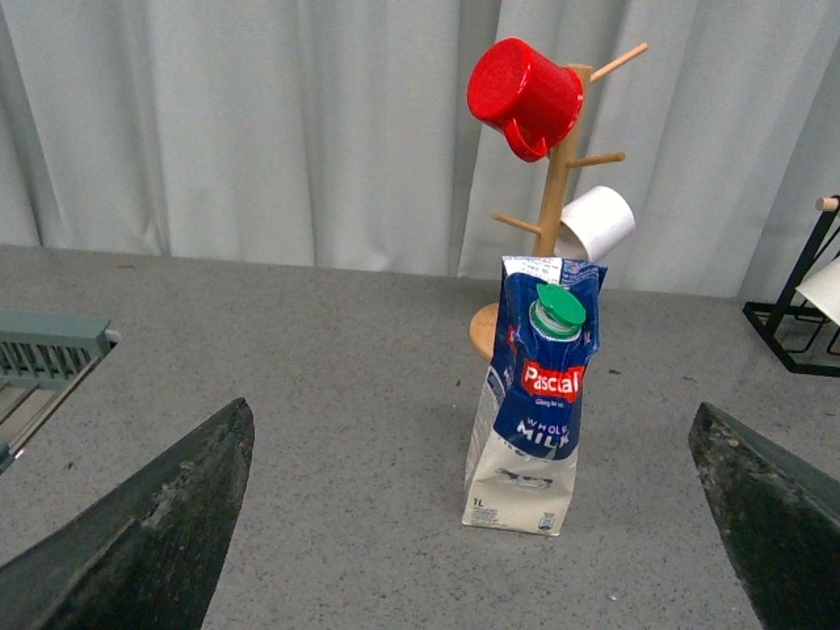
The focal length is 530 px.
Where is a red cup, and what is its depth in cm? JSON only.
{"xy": [529, 97], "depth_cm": 40.0}
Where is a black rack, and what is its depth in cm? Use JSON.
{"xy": [801, 360], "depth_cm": 60.1}
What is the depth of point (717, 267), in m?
0.700
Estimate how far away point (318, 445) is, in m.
0.456
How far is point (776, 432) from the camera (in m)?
0.507
